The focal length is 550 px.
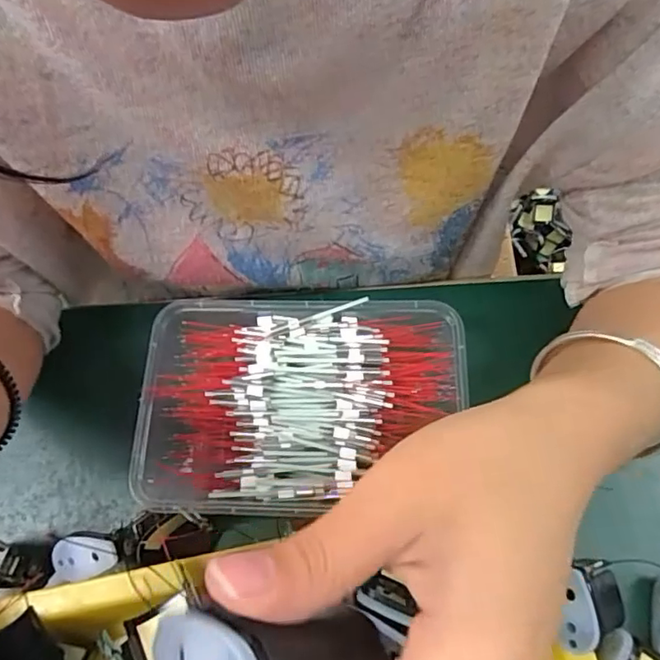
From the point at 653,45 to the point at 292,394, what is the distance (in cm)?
21.8

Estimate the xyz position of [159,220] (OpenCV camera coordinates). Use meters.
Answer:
(-0.085, -0.054, 0.272)

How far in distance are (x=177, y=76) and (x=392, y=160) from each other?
4.05 inches

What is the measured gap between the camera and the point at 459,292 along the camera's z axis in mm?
371

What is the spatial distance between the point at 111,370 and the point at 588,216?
29.7 centimetres

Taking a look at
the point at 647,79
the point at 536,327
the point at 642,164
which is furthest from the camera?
the point at 536,327

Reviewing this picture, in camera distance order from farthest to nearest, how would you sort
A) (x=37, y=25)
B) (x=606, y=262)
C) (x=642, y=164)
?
(x=606, y=262), (x=642, y=164), (x=37, y=25)

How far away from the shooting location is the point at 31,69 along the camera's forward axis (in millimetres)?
200

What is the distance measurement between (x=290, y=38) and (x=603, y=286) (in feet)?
0.63

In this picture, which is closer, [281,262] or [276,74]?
[276,74]

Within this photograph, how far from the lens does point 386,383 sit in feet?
0.98

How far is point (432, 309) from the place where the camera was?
29.1 cm

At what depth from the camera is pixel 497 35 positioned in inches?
8.33

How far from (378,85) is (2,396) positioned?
0.20 metres

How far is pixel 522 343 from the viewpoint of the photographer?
349 millimetres

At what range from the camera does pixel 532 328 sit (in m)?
0.35

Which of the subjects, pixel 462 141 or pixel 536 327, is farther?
pixel 536 327

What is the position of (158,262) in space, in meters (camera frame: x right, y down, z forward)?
(-0.093, -0.037, 0.296)

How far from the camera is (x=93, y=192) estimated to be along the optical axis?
0.820 ft

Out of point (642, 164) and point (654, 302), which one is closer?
point (642, 164)

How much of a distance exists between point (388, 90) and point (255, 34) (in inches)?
2.37

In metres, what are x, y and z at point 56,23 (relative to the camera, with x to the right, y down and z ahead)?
(-0.094, -0.105, 0.188)

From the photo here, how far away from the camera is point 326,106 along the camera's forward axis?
0.744 ft
